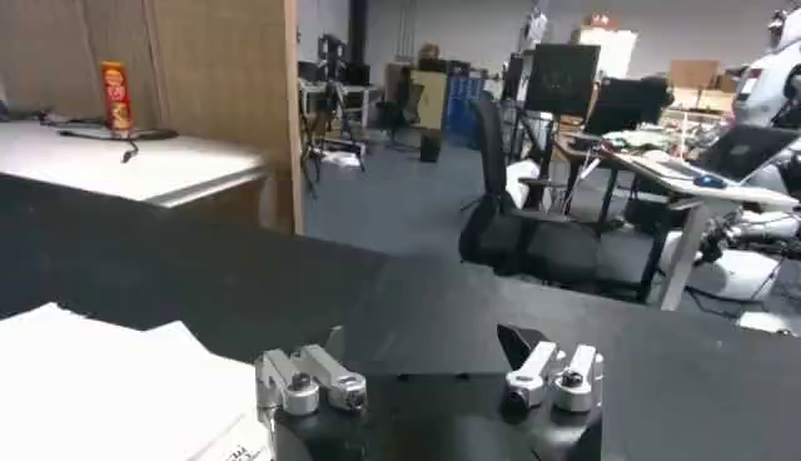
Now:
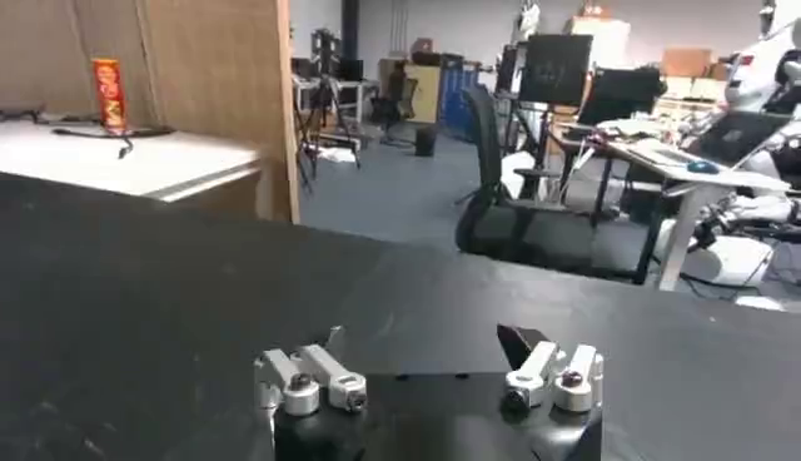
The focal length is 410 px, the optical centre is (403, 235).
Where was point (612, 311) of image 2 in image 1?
[614, 328]
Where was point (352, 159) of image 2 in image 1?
[356, 164]
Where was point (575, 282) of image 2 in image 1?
[577, 299]
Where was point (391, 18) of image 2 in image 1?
[398, 24]
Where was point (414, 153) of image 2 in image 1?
[419, 159]
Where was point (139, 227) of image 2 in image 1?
[139, 233]
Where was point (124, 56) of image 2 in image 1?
[131, 59]
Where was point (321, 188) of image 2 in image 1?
[325, 193]
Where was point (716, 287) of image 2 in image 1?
[721, 301]
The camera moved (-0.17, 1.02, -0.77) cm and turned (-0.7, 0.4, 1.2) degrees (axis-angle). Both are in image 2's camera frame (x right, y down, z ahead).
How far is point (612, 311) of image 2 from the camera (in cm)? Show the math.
Same point in image 1: (614, 328)
Lens distortion: small
Without the rotation = (614, 328) rotated by (0.7, -0.4, -1.2) degrees = (612, 318)
Disparity in y = 318 - 311 = 7 px, too small to triangulate
Depth ≈ 49.0 cm
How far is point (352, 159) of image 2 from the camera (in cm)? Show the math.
Same point in image 1: (356, 164)
Lens distortion: small
Without the rotation = (356, 164) rotated by (0.7, -0.4, -1.2) degrees = (351, 160)
Disparity in x = 351 - 352 = -1 px, too small to triangulate
Depth ≈ 481.1 cm
